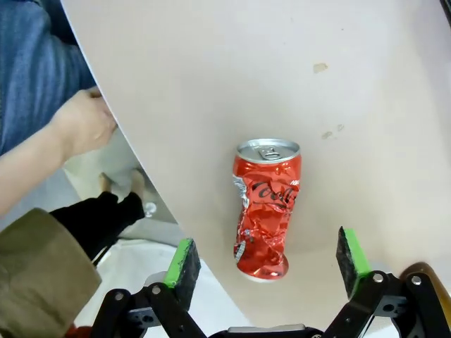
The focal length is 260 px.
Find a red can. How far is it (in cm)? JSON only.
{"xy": [266, 165], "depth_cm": 18.0}
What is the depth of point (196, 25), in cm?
19.5
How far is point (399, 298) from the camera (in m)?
0.077
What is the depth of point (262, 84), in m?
0.205
